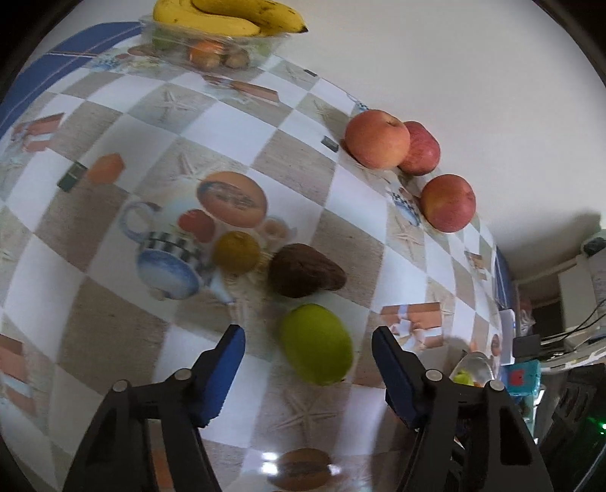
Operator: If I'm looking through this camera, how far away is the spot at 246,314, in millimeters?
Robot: The spot at 246,314 sits about 137 mm away.
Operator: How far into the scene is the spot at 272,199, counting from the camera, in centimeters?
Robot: Roughly 16.4 cm.
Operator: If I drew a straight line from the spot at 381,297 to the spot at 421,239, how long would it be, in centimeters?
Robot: Somewhere around 10.2 cm.
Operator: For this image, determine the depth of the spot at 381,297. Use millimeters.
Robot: Approximately 188 mm.
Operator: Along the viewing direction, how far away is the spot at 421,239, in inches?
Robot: The spot at 421,239 sits about 9.5 in away.
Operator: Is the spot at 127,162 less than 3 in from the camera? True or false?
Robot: False
